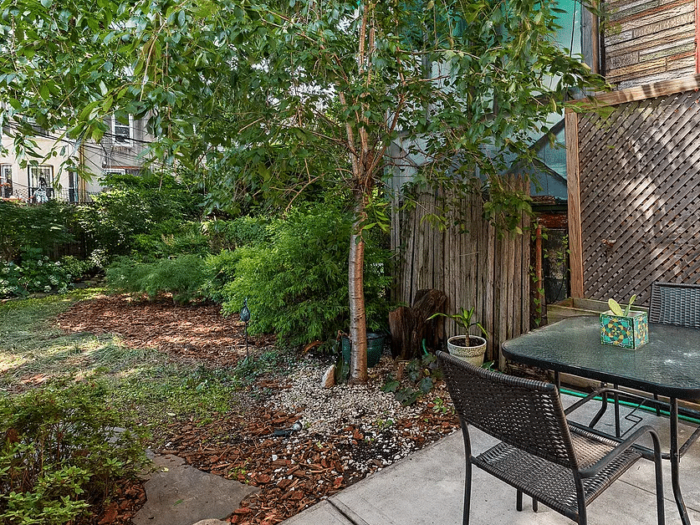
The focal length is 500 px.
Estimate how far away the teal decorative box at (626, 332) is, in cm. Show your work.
Edges: (600, 330), (648, 330)
Physical size ≈ 22.5 cm
Size in pixels = 648 − 600 = 48 px
Depth = focal length × physical size / size in pixels = 500 × 22.5 / 48 = 234.4 cm
